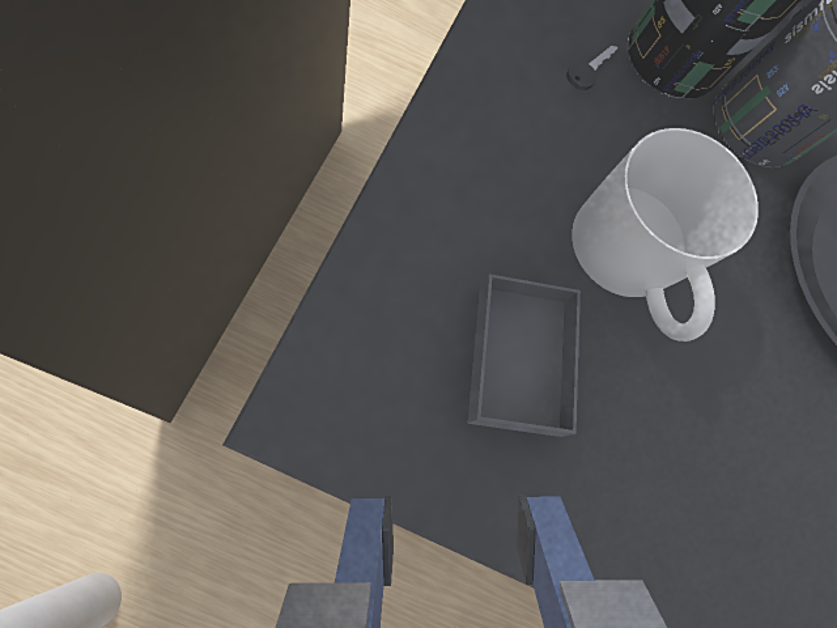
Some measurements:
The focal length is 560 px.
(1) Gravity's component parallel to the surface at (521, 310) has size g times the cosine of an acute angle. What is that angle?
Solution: 90 deg
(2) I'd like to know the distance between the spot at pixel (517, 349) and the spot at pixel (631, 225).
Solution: 92 millimetres
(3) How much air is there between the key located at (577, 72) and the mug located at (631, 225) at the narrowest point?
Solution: 80 millimetres
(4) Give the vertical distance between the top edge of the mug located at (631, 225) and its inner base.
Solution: 60 millimetres
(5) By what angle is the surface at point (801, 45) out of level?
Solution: 90 deg
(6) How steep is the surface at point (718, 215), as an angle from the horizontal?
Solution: 89 deg
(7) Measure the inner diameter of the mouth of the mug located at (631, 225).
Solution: 75 millimetres
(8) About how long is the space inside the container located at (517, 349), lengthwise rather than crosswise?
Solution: 79 millimetres
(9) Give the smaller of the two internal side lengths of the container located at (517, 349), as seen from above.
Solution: 51 millimetres
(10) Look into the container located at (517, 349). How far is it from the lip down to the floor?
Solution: 18 millimetres
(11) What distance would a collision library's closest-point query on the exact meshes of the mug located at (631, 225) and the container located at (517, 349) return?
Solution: 23 millimetres
